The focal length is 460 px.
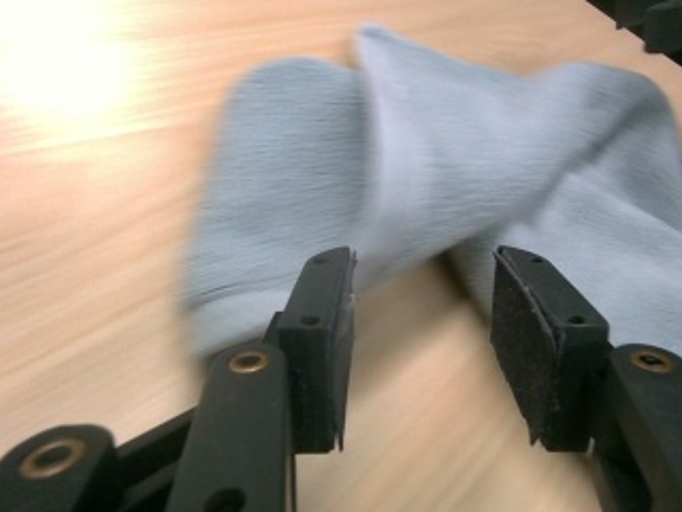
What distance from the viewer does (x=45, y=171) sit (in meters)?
0.17

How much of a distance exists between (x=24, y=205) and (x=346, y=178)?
115mm

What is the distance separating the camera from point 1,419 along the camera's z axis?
0.13 m

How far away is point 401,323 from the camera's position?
0.18 m

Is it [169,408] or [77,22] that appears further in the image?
[77,22]

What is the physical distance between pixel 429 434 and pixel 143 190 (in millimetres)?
137

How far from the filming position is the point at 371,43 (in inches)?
10.88

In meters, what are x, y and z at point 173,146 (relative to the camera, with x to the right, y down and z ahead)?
(-0.069, -0.045, 0.198)

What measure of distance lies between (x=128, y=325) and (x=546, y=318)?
0.13 m

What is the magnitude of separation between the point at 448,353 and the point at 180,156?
0.440ft

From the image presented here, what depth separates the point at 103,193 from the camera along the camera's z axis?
0.574 ft

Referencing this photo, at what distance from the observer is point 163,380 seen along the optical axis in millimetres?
143

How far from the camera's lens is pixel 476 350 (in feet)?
0.60

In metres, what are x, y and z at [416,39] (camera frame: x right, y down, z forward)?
(0.053, -0.151, 0.318)

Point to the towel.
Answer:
[525, 161]

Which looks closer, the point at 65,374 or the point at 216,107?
the point at 65,374

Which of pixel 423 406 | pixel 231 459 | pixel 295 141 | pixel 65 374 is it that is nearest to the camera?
pixel 231 459

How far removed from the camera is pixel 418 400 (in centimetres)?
16.4
